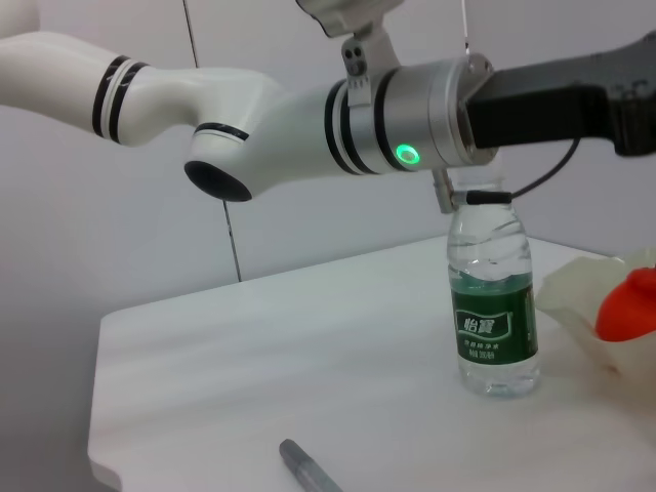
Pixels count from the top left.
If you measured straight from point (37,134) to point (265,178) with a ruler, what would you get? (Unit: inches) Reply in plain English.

Point (37,134) and point (265,178) sit about 20.7 in from each other.

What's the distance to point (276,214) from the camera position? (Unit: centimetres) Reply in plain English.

Point (276,214) has a depth from the camera of 92.1 cm.

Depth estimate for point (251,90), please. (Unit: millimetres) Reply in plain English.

Seen from the camera, point (251,90) lies at a depth of 415 mm.

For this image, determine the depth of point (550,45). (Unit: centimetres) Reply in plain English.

From where the picture was taken, point (550,45) is about 78.7 cm away.

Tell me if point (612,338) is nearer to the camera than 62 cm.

Yep.

